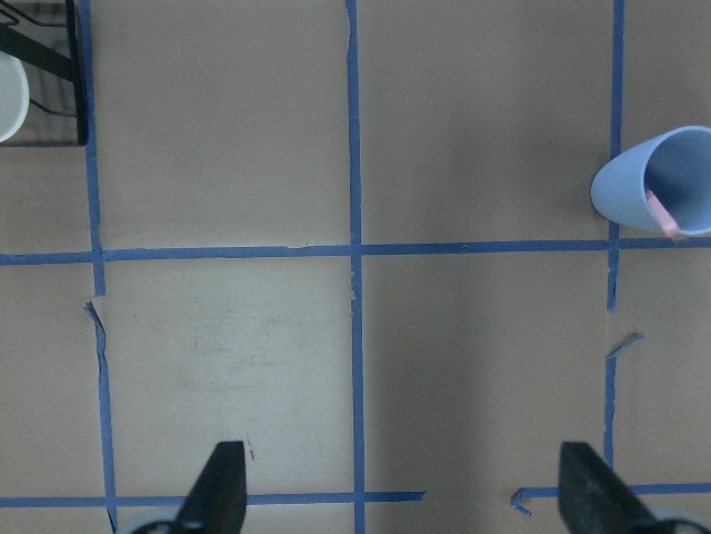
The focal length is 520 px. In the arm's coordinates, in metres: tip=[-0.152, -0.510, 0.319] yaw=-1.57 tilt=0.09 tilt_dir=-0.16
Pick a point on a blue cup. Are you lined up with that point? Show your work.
Blue cup: at (670, 164)
Spot straight below the gripper: (370, 320)
Error right in the picture ≈ 0.257 m
Error up in the picture ≈ 0.133 m
Picture right, in the arm's axes = (cos(yaw), sin(yaw)) = (cos(-1.57), sin(-1.57)) = (0.001, -1.000)
Picture up, in the arm's axes = (-sin(yaw), cos(yaw)) = (1.000, 0.001)
Move = error right · picture right + error up · picture up = 0.257 · (0.001, -1.000) + 0.133 · (1.000, 0.001) = (0.133, -0.257) m
New position = tip + move = (-0.152, -0.510) + (0.133, -0.257) = (-0.019, -0.767) m
Length of the move = √(0.133² + (-0.257)²) = 0.289 m
Lined up (within 0.02 m)? 0.289 ≥ 0.02, so no
